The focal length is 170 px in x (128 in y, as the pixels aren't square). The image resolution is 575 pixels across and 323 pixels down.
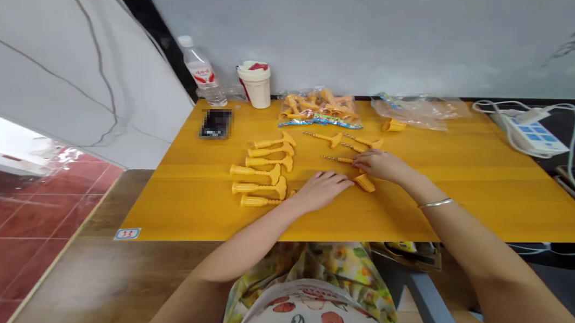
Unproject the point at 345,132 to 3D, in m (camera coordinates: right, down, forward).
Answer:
(0.171, -0.111, 0.503)

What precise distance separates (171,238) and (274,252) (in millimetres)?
275

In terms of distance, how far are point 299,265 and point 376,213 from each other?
26.9cm

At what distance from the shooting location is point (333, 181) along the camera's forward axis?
0.34m

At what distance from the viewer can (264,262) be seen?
1.481 ft

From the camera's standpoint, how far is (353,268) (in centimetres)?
43.6

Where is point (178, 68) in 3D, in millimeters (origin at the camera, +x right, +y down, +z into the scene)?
(-317, -355, 538)

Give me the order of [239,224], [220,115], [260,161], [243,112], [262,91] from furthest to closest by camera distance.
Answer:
[220,115]
[243,112]
[262,91]
[260,161]
[239,224]

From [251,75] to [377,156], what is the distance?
1.399 ft

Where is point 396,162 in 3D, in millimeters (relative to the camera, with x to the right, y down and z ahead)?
(216, 3, 331)

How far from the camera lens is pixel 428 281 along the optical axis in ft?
1.21

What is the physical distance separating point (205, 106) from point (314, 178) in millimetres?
501

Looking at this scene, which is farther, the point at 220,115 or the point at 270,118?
the point at 220,115

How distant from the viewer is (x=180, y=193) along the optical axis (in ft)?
1.30

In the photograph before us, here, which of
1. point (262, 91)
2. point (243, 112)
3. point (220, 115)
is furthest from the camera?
point (220, 115)

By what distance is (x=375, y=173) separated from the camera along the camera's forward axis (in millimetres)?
348

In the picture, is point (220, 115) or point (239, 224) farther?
point (220, 115)

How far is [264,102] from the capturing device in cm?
57.7

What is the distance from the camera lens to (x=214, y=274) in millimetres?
254

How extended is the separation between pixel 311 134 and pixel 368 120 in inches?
8.52

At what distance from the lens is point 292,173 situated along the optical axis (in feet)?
1.41

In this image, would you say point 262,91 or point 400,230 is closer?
point 400,230

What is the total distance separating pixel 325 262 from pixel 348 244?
96 millimetres
